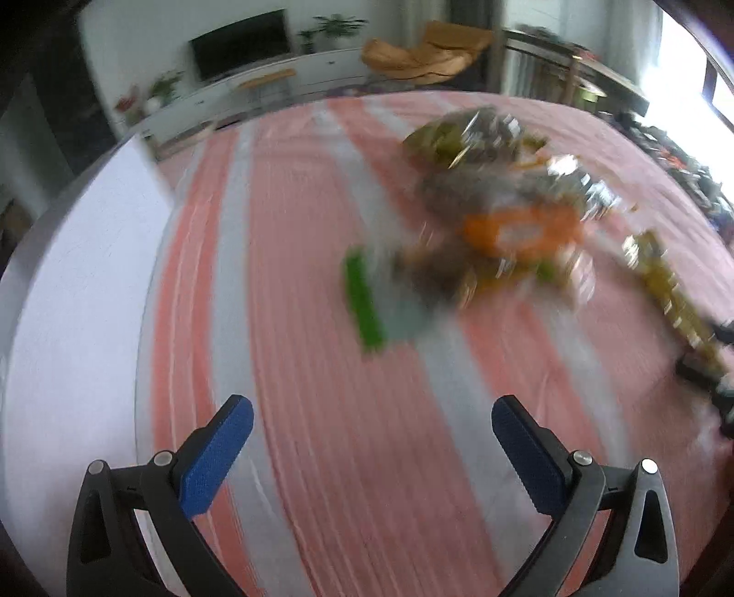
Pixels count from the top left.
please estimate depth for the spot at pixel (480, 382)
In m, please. It's roughly 0.132 m from the lens.
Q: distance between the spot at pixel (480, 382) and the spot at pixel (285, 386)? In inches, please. About 3.9 in, straight-line.
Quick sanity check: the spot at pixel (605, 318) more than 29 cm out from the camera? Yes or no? no
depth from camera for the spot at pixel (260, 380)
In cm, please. Roughly 13.9 cm.
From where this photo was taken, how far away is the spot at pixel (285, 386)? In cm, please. I'd estimate 13.6 cm.
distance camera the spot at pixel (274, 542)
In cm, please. Roughly 9.5 cm from the viewpoint.
